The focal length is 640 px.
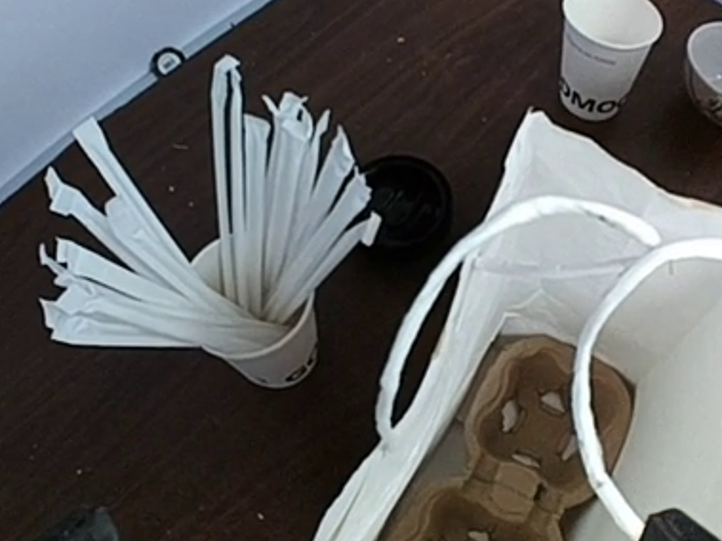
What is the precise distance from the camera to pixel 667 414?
0.319 metres

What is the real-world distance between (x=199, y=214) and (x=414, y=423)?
0.409 meters

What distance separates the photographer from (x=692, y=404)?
11.24 inches

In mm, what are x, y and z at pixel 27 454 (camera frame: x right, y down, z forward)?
(-275, 156, 469)

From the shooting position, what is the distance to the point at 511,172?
228 millimetres

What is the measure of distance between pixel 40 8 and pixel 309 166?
0.392 m

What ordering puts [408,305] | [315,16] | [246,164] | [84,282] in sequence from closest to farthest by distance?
[84,282] < [246,164] < [408,305] < [315,16]

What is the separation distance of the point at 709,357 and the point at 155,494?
0.387m

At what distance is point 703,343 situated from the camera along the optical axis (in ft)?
0.968

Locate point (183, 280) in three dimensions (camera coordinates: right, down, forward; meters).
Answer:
(-0.102, 0.007, 0.361)

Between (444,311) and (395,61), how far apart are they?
0.904ft

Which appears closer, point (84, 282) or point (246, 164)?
point (84, 282)

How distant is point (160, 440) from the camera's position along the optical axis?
0.469 metres

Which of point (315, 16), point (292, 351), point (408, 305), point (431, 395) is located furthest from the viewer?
point (315, 16)

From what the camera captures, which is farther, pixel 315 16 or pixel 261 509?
pixel 315 16

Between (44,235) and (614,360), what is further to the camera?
(44,235)

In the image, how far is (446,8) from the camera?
65.9 cm

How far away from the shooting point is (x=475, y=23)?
644mm

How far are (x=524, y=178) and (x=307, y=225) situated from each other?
6.15 inches

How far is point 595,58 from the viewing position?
0.492 m

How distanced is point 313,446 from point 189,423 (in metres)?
0.098

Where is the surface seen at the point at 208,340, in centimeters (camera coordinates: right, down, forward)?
(-8.8, 4.1, 36.3)

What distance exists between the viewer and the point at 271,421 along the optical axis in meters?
0.471
